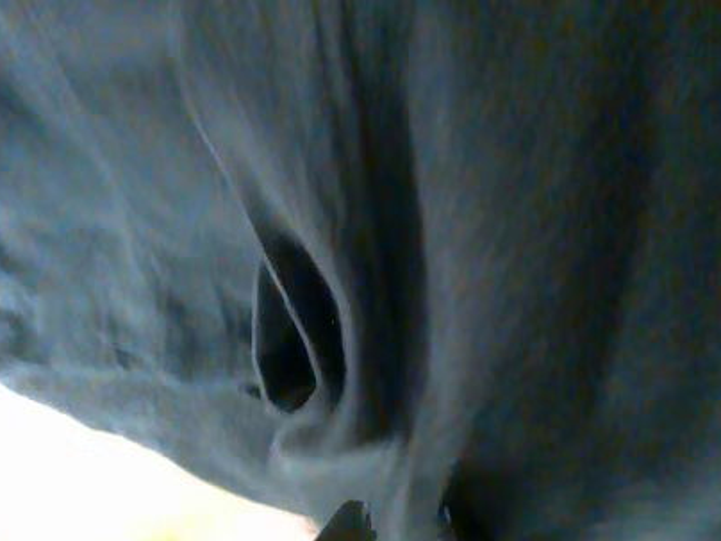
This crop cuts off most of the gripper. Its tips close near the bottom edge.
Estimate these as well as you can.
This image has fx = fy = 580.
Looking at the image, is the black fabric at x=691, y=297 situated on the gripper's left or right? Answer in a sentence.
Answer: Relative to the gripper, the black fabric at x=691, y=297 is on the right.
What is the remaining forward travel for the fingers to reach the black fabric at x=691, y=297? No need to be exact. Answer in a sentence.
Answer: The approach depth from the fingertips to the black fabric at x=691, y=297 is about 1 inch.
